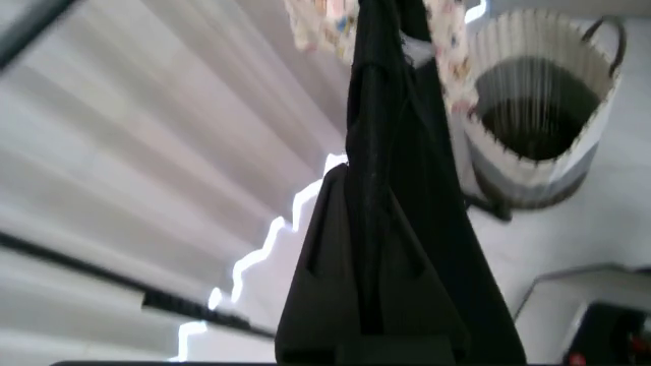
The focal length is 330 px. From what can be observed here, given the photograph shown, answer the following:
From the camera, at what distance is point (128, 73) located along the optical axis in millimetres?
958

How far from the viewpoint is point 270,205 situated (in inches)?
58.93

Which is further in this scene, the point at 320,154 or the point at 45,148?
the point at 320,154

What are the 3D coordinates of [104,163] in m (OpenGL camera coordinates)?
(-0.688, 0.066, -1.019)

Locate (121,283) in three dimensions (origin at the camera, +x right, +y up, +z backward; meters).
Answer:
(-0.347, -0.169, -0.558)

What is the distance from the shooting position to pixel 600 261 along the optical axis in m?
0.952

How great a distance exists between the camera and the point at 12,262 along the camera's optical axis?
0.968 meters

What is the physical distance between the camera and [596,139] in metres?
0.787

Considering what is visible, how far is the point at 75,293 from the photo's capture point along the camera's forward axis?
113.3 centimetres

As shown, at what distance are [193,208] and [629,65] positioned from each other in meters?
1.666

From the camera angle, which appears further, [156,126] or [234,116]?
[234,116]

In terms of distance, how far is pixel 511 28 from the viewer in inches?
39.14

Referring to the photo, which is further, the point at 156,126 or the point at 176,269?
the point at 176,269

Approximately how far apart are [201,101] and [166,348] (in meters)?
1.104

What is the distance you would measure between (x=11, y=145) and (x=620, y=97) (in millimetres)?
1872

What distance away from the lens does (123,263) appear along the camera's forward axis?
1.189 meters

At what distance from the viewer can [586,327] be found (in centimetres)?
67.5

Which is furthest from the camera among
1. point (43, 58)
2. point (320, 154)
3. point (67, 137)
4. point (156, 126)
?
point (320, 154)

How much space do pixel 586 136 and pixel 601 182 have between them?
458mm

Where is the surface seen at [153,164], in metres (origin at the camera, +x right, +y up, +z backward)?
(-0.582, 0.069, -1.114)

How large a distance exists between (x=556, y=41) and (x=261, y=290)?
136.0 centimetres

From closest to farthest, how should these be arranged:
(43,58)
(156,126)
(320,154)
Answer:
(43,58) < (156,126) < (320,154)

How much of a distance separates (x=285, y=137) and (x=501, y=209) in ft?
2.821
